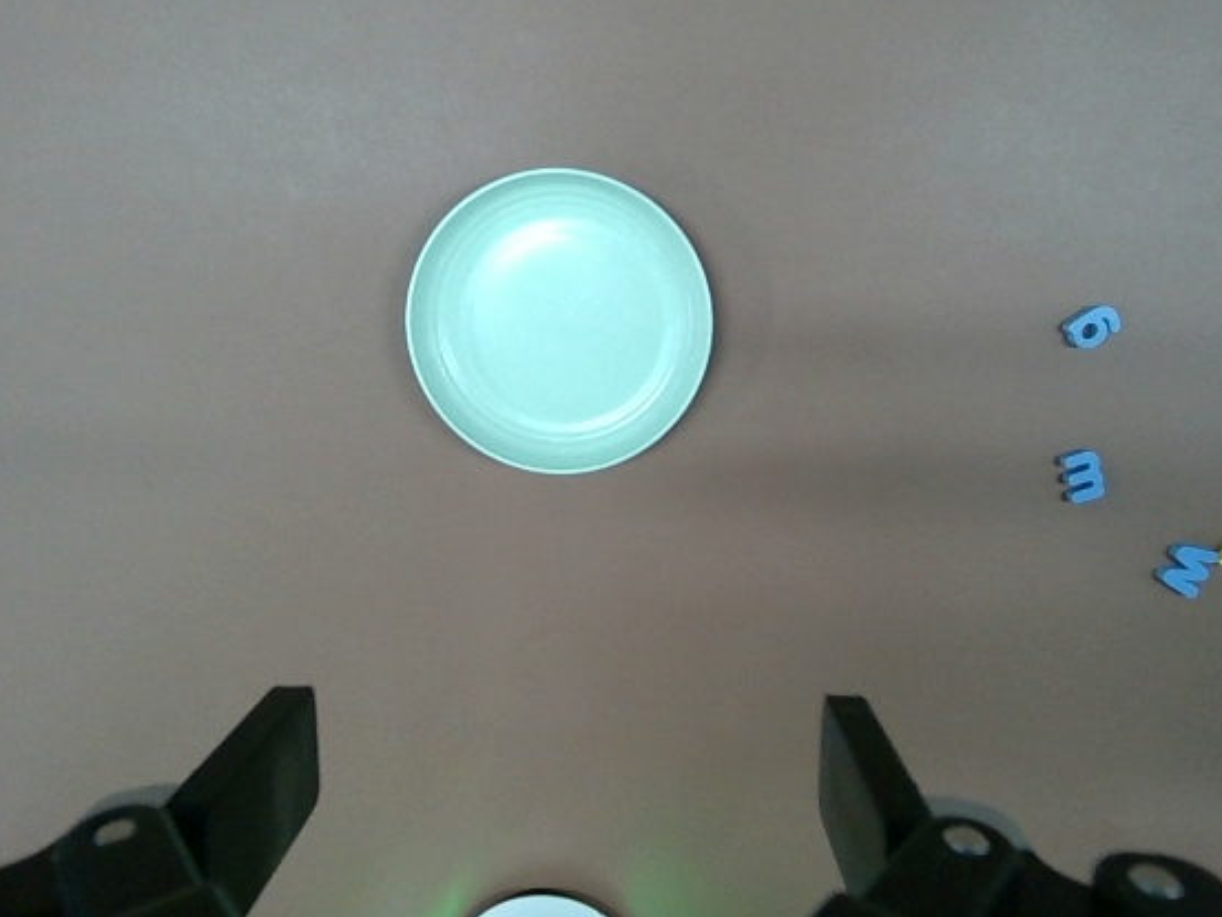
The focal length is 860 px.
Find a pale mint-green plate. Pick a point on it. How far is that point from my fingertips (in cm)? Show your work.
Where the fingertips would meet: at (570, 737), depth ≈ 16.4 cm
Pale mint-green plate: at (561, 293), depth ≈ 57.6 cm
Ahead = object depth - fingertip depth = 57.6 - 16.4 = 41.2 cm
Right of the fingertips ≈ -3.2 cm
Down from the fingertips ≈ -14.2 cm
Distance = √(ahead² + right² + down²) = √(41.2² + (-3.2)² + (-14.2)²) = 43.7 cm
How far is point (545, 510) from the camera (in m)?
0.614
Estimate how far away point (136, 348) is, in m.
0.584
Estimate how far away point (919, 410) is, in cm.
60.1
